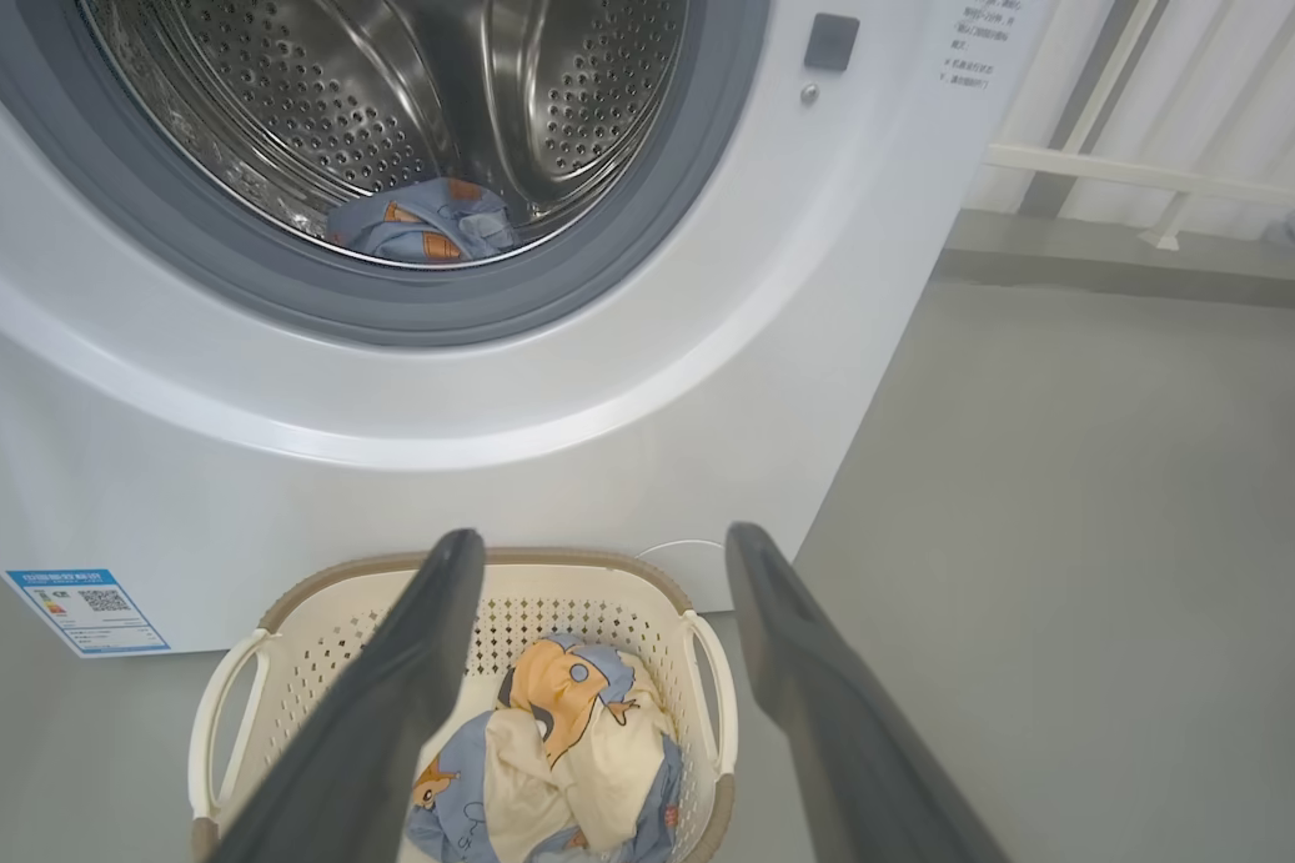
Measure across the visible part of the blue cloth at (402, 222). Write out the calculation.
Actual size ~ 12.7 cm
Edge pixels: (327, 227), (508, 216)
Apparent size = sqrt((508 - 327)**2 + (227 - 216)**2) = 181 px
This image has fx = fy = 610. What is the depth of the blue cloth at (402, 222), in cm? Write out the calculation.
Depth = focal length * actual size / apparent size = 610 * 12.7 / 181 = 42.8 cm
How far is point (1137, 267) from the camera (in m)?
1.164
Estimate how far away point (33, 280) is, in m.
0.274
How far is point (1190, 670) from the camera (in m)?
0.548
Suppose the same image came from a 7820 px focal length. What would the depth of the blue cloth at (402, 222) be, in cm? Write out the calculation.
Depth = focal length * actual size / apparent size = 7820 * 12.7 / 181 = 548.7 cm
